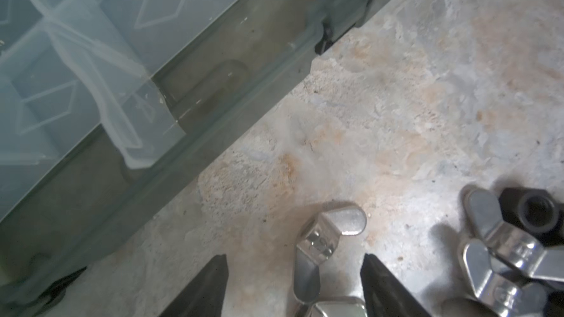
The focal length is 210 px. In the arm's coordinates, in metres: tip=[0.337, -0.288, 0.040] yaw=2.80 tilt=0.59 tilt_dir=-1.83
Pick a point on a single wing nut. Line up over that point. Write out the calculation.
Single wing nut: at (324, 238)
Spot straight below the gripper: (295, 249)
Offset right in the picture ~ 0.016 m
Offset up in the picture ~ 0.007 m
Picture right, in the arm's axes = (cos(yaw), sin(yaw)) = (cos(2.80), sin(2.80)) = (-0.942, 0.335)
Picture up, in the arm's axes = (-sin(yaw), cos(yaw)) = (-0.335, -0.942)
Move = offset right * picture right + offset up * picture up = 0.016 * (-0.942, 0.335) + 0.007 * (-0.335, -0.942) = (-0.017, -0.001) m
New position = tip + move = (0.337, -0.288) + (-0.017, -0.001) = (0.320, -0.289) m
Length of the move = sqrt((-0.017)**2 + (-0.001)**2) = 0.017 m
Lined up to begin with (within 0.02 m)? 0.017 < 0.02, so yes
